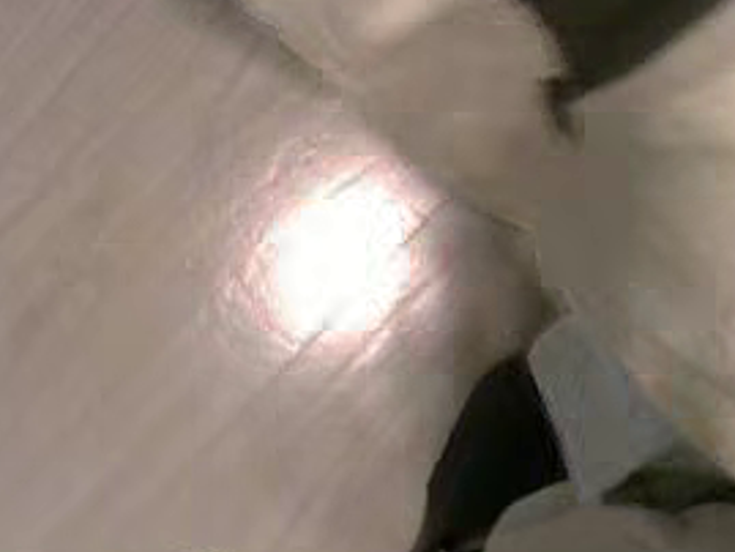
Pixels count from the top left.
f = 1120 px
Q: Estimate the distance from the camera to the spot at pixel x=69, y=400. Round it.
A: 56 centimetres
Q: With the spot at pixel x=629, y=517 as zero, what's the depth of the spot at pixel x=105, y=127? Round it.
A: 25 centimetres
Q: Please estimate how far the spot at pixel x=629, y=517 lies from the spot at pixel x=69, y=400. Round it.
A: 34 centimetres
Q: Camera distance of the spot at pixel x=42, y=209? Round it.
A: 55 centimetres
Q: How far does the spot at pixel x=378, y=318 lie from the point of view of this shot? Round it.
A: 56 centimetres
Q: Quick check: how far is the spot at pixel x=137, y=127 from the spot at pixel x=42, y=209? Round it.
A: 6 centimetres
Q: Depth reading at the spot at pixel x=132, y=364? Round it.
A: 56 centimetres
